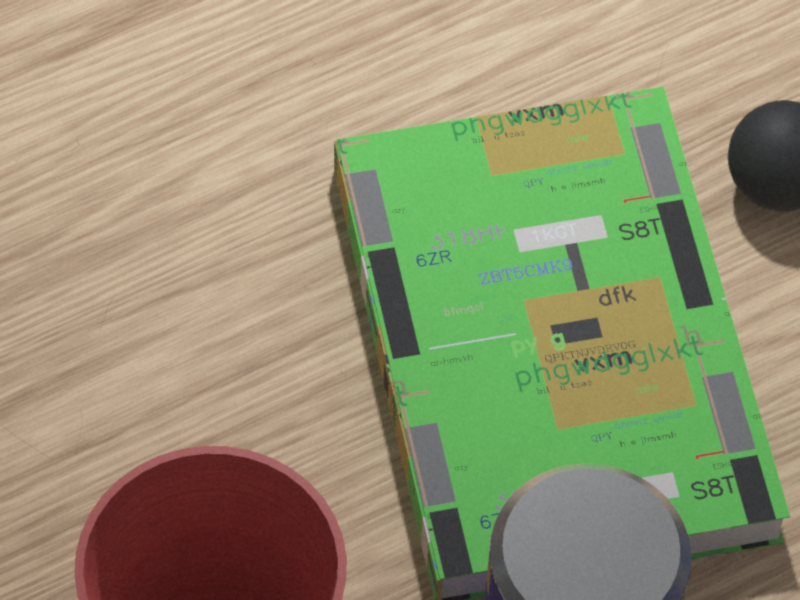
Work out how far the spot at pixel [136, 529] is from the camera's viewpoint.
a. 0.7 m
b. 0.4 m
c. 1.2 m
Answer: c. 1.2 m
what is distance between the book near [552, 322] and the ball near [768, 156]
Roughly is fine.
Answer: 0.1 m
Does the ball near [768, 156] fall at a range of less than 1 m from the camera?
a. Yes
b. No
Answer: b. No
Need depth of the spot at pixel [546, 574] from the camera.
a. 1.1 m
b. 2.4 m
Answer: a. 1.1 m
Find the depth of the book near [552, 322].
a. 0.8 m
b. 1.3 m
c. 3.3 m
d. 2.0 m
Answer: b. 1.3 m
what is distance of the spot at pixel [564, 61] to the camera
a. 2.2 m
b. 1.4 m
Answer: b. 1.4 m
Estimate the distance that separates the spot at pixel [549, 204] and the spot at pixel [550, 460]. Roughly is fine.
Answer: 0.1 m
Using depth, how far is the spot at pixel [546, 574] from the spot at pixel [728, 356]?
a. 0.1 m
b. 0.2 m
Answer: b. 0.2 m
